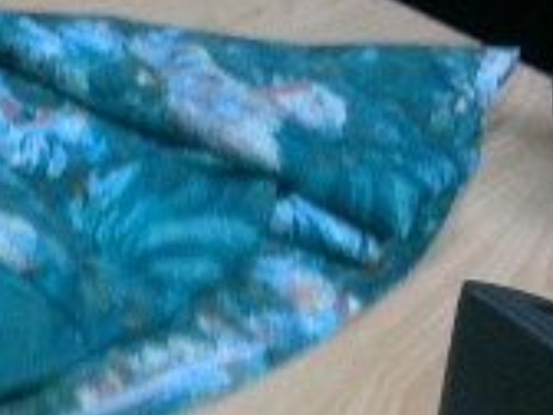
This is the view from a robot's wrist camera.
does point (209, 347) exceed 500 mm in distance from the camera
nope
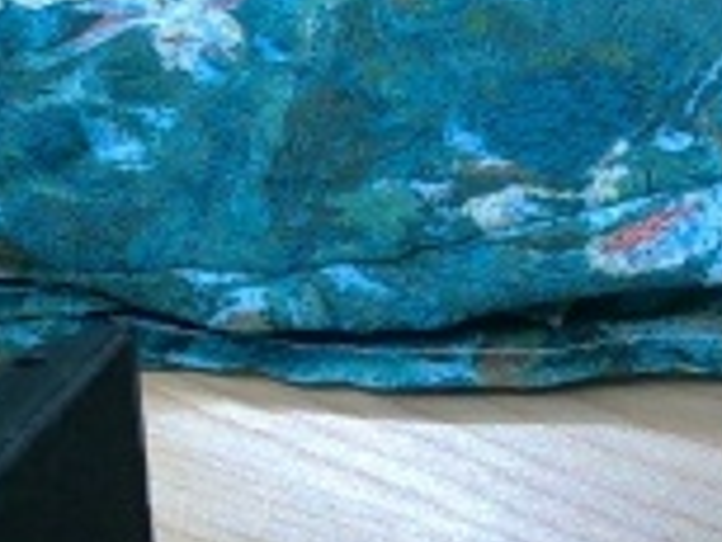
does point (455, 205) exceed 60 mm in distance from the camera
yep
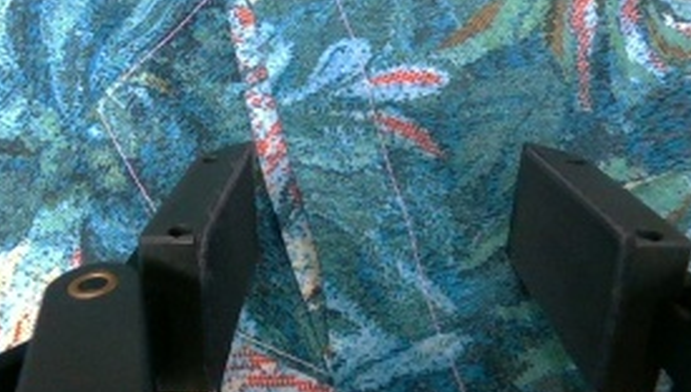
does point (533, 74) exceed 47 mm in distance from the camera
yep
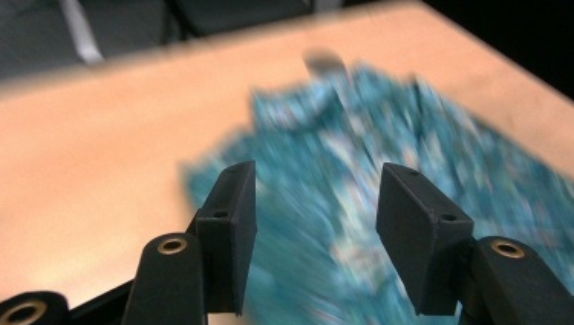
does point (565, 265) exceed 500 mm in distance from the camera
nope
